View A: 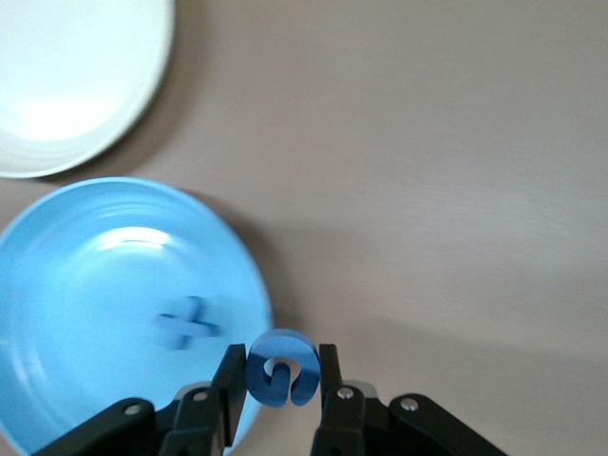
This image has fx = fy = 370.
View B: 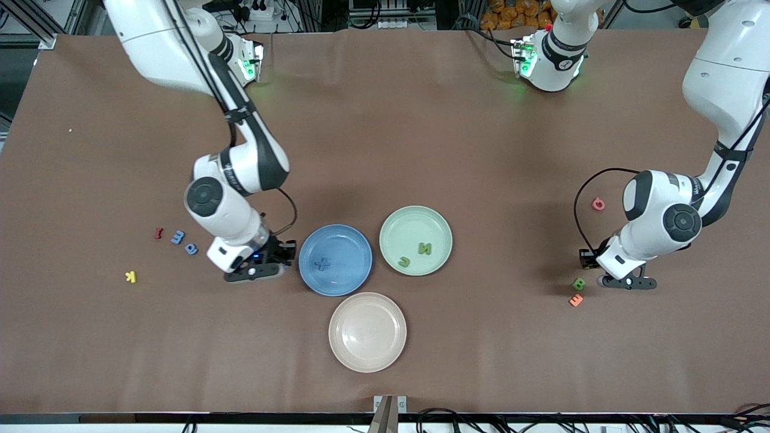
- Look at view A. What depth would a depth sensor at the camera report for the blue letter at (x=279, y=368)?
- 14.9 centimeters
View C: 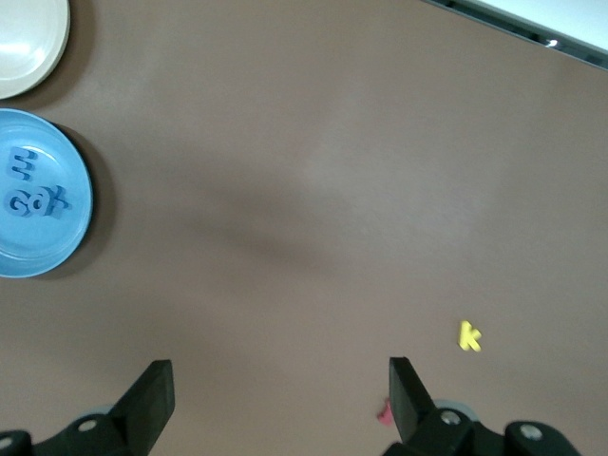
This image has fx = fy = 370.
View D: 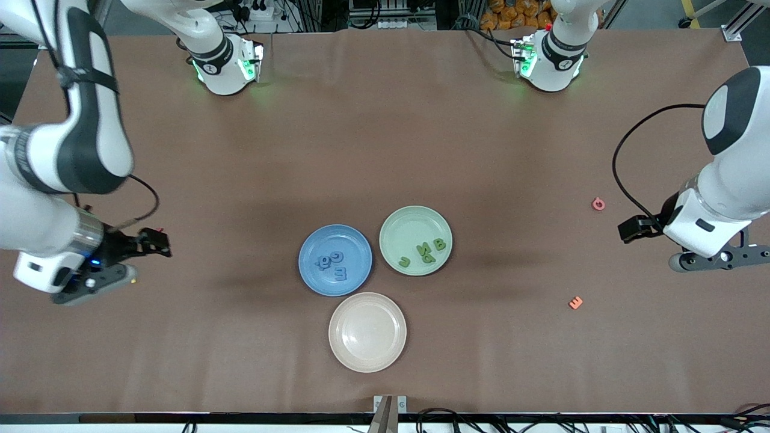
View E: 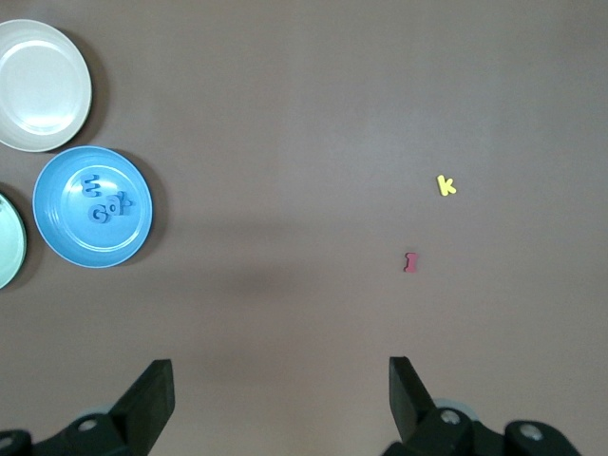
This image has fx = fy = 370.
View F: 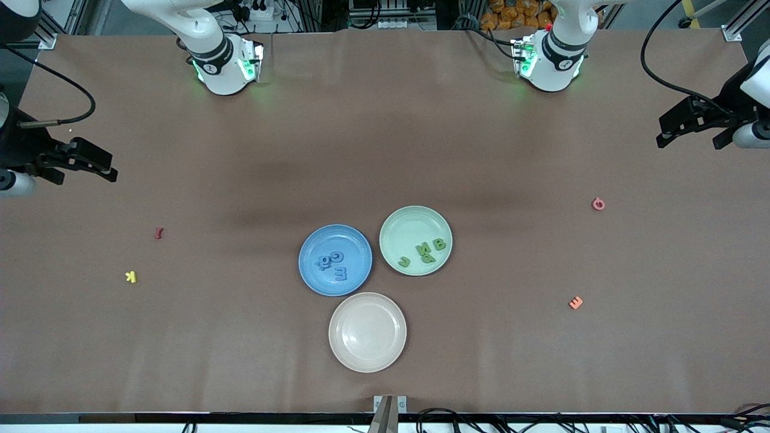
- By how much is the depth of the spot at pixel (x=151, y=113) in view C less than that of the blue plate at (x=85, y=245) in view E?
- 18.8 centimeters
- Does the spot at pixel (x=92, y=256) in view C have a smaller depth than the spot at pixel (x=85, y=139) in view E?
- yes
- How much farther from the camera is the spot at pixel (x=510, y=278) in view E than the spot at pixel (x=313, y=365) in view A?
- 45.6 centimeters
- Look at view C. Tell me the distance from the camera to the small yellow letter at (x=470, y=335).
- 42.9 centimeters
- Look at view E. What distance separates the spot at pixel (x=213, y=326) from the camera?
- 63.2 centimeters
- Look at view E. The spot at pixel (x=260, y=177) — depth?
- 59.6 centimeters
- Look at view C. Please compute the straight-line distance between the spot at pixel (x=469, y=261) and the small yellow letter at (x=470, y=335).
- 8.8 centimeters
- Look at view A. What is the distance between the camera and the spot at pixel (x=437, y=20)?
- 23.3 centimeters
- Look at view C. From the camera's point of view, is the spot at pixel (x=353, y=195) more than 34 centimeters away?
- yes
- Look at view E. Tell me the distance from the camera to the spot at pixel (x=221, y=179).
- 59.9 centimeters
